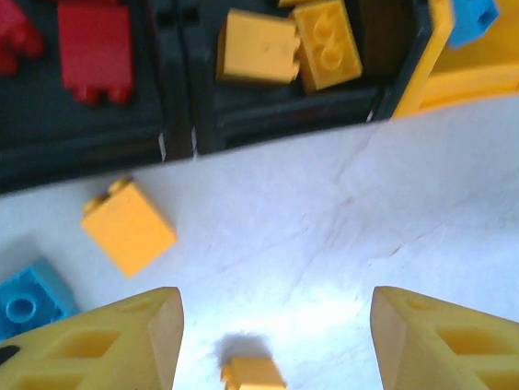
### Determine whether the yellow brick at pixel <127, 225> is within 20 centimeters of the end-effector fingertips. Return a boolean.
true

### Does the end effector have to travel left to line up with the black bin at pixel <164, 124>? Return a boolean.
true

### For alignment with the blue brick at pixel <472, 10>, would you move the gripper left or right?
right

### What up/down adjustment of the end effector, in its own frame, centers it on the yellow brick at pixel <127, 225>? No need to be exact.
3 centimeters down

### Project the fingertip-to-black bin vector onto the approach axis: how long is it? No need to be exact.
9 centimeters

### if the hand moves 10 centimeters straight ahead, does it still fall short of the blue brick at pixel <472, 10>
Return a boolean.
true

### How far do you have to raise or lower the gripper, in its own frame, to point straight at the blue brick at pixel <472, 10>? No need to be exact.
6 centimeters up

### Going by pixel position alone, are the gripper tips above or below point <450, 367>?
above

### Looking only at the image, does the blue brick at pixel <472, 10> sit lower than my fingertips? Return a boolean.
false

